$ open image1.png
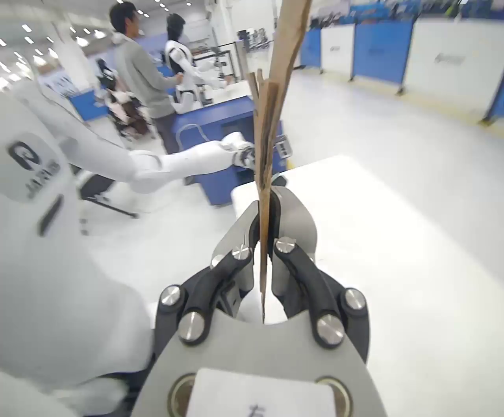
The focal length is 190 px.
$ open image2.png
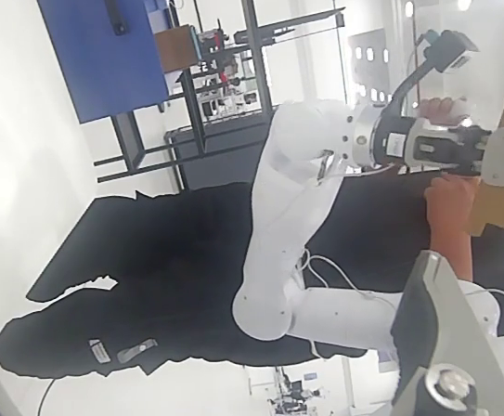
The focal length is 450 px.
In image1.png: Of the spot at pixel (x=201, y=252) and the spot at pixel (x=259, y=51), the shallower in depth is the spot at pixel (x=201, y=252).
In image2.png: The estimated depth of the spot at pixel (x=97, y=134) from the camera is 2.64 meters.
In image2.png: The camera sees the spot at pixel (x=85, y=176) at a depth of 0.72 meters.
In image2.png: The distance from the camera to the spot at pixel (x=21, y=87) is 0.56 meters.
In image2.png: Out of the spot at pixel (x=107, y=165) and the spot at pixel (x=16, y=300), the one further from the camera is the spot at pixel (x=107, y=165).
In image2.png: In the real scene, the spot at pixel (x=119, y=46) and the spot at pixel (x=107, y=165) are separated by 1.72 meters, point to point.
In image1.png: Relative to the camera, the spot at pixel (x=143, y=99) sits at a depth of 1.68 meters.
